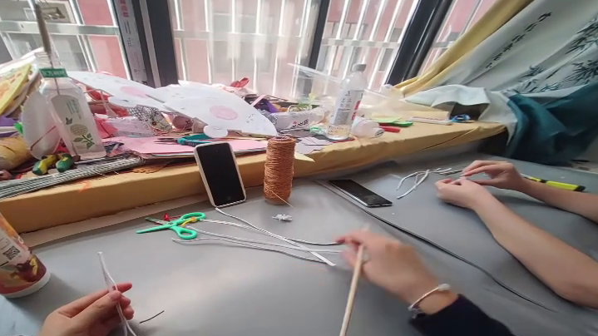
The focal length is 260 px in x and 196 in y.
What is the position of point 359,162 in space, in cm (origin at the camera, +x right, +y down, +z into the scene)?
(16.7, -1.4, 87.5)

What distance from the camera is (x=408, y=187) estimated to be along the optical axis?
0.864 meters

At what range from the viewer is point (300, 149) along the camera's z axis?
75.7cm

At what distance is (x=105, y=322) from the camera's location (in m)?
0.222

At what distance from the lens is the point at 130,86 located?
30.34 inches

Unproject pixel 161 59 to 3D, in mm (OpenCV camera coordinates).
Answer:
(-509, -520, 1029)

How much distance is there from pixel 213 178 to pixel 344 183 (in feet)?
1.392

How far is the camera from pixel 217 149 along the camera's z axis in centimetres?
56.4

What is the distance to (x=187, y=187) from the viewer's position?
545 millimetres

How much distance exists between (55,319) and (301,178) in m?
0.657

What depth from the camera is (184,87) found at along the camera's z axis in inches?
34.04

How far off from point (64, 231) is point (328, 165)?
26.68 inches

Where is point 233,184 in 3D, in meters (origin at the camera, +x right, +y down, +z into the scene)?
(-0.147, 0.046, 0.583)

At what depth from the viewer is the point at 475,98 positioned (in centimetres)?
159.2

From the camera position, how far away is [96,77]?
0.733m
